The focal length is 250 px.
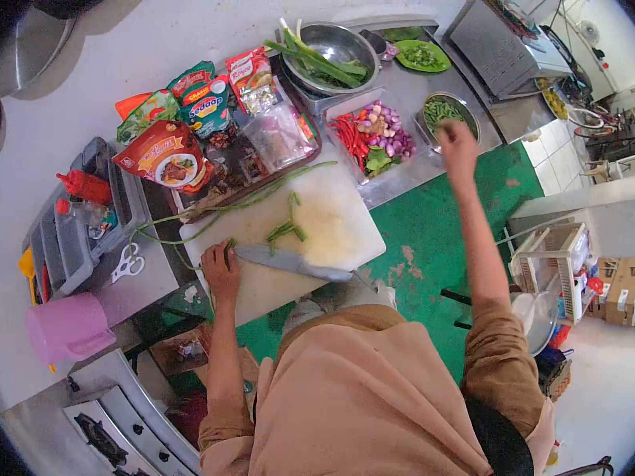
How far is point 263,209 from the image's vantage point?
56.7 centimetres

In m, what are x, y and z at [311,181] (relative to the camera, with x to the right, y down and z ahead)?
(-0.014, -0.134, 0.576)

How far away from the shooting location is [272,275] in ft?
1.79

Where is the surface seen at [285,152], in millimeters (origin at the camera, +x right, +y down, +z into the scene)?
(-77, -206, 560)

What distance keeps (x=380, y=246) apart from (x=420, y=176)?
9.37 inches

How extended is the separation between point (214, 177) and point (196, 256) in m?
0.20

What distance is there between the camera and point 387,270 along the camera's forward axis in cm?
140.3

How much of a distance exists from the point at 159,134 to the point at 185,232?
27.3 centimetres

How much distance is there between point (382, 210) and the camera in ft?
4.59

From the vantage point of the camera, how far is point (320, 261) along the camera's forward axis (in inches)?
21.88

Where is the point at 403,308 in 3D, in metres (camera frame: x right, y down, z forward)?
(0.541, 0.452, 1.441)

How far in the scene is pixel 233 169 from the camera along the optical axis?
569 millimetres

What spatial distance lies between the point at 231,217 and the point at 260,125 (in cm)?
24.2

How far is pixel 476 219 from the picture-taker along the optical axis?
356 mm

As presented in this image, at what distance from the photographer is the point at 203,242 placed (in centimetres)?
55.3

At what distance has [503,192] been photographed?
1.39 meters
